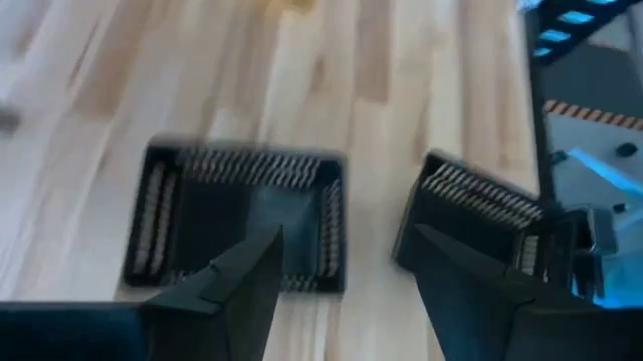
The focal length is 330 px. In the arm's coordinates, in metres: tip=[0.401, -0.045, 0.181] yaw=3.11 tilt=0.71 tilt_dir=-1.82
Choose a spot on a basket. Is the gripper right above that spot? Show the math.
Basket: pixel (236, 217)
Spot straight below the gripper: (297, 275)
Offset right in the image ≈ -0.056 m
Offset up in the image ≈ 0.049 m
Image right, in the arm's axes = (cos(yaw), sin(yaw)) = (cos(3.11), sin(3.11)) = (-1.000, 0.032)
Image up, in the arm's axes = (-sin(yaw), cos(yaw)) = (-0.032, -1.000)
Move = offset right * image right + offset up * image up = -0.056 * (-1.000, 0.032) + 0.049 * (-0.032, -1.000) = (0.054, -0.051) m
Goal = tip + move = (0.401, -0.045) + (0.054, -0.051) = (0.455, -0.096) m
Length of the move = sqrt(0.054^2 + (-0.051)^2) = 0.074 m
Lined up (within 0.02 m)? 0.074 >= 0.02, so no
